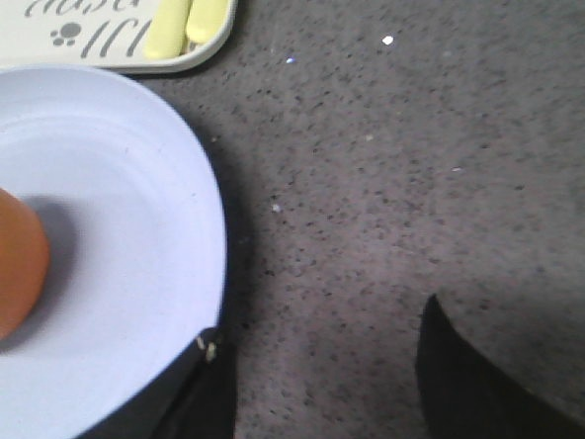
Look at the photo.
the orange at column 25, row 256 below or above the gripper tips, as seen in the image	above
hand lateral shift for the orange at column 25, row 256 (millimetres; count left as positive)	+119
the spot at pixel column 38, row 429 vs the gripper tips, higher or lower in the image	lower
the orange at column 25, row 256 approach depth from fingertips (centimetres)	8.2
